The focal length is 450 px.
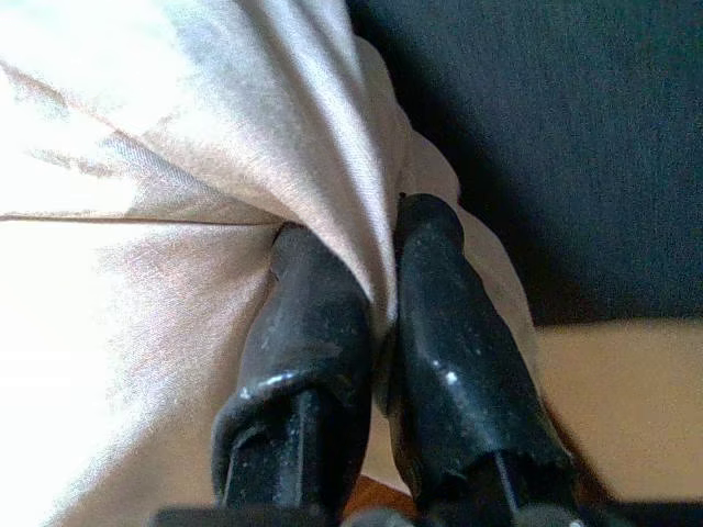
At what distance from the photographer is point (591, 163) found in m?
0.149

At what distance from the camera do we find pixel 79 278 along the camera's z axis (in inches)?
3.28

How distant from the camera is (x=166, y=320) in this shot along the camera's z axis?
0.083 metres

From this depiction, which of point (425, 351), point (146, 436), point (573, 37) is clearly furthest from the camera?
point (573, 37)

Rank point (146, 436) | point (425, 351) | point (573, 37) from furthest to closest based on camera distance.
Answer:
1. point (573, 37)
2. point (146, 436)
3. point (425, 351)

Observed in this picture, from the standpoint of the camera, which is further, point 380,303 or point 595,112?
point 595,112

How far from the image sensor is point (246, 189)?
0.069 metres

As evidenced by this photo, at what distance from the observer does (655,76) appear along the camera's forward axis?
12.2cm

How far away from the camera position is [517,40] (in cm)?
14.1

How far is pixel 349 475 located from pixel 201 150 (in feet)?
0.168

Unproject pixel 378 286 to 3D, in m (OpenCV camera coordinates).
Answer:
(0.004, 0.004, 0.063)

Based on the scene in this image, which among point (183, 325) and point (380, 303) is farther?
point (183, 325)

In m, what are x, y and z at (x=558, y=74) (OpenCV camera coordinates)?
(0.067, -0.059, 0.138)

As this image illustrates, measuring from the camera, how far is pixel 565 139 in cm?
15.0

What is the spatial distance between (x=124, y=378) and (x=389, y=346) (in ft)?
0.168

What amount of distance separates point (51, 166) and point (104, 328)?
32mm

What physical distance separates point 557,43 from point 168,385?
14.2 cm

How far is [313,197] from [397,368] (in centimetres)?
2.7

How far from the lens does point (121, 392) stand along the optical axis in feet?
0.266

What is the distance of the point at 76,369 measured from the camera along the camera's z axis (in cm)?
8.3

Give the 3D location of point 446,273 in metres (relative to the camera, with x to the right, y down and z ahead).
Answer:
(0.014, 0.002, 0.061)

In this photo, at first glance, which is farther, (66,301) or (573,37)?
(573,37)
